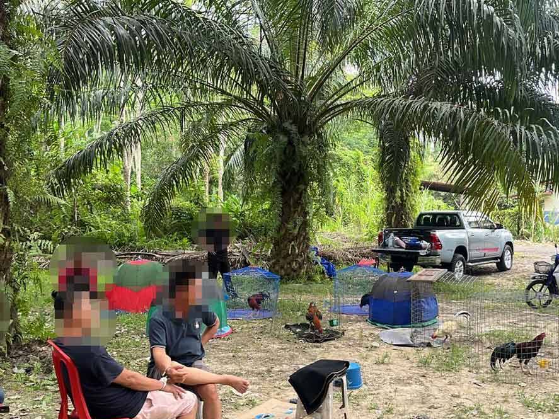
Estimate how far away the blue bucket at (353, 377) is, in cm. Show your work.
Endpoints: (353, 361), (355, 389)
Actual size ≈ 25.4 cm
Apparent size = sqrt((355 - 353)^2 + (389 - 361)^2) = 28 px
Focal length ≈ 550 px
Depth = focal length * actual size / apparent size = 550 * 25.4 / 28 = 498.9 cm
